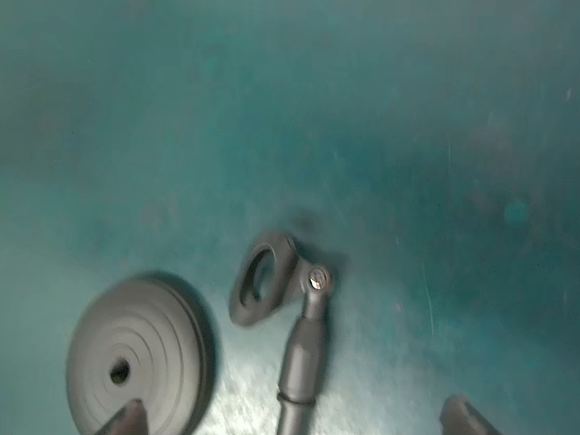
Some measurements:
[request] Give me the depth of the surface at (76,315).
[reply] ~28.2 cm
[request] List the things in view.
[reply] A dark round disc with a hole in it, a dark rod with a ring-shaped holder jointed to its end, a teal surface, and what look like two gripper tips at the bottom edge.
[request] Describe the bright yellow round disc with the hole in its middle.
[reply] The round disc with a hole in its middle is dark grey or black, not bright yellow.
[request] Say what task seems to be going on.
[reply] The gripper may be about to pick up or assemble the dark parts lying on the surface, but the exact task isn't clear from this photo.
